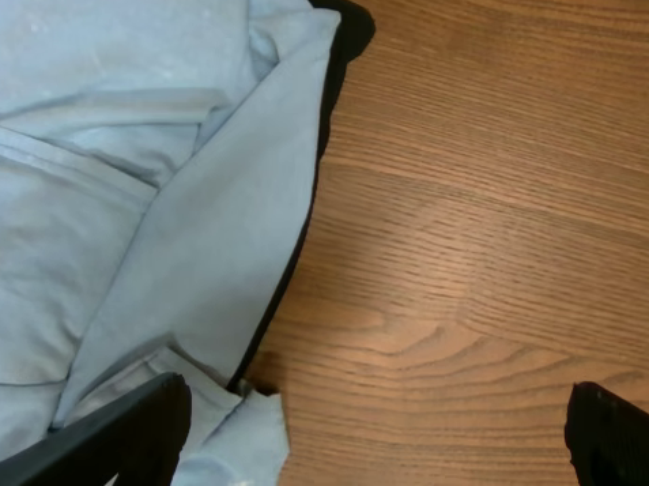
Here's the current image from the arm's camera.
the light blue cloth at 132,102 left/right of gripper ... left
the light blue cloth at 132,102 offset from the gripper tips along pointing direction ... 17.9 cm
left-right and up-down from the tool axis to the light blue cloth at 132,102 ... left 13.6 cm / up 3.5 cm
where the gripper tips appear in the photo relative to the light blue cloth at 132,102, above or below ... below
